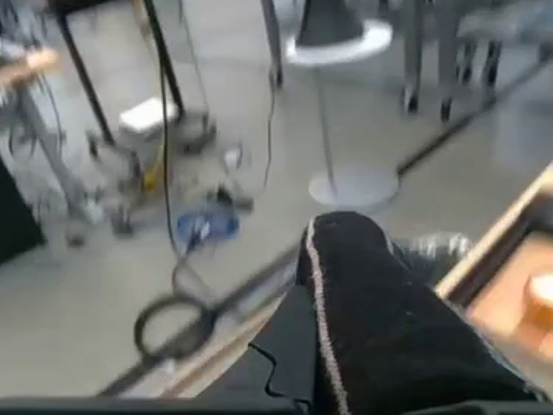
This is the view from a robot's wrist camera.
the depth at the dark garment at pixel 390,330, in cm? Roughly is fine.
6 centimeters

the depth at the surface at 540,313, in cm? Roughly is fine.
49 centimeters

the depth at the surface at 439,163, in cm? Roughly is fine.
215 centimeters

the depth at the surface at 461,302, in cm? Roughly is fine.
52 centimeters

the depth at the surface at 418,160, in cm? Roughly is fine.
221 centimeters

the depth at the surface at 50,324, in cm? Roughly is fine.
182 centimeters

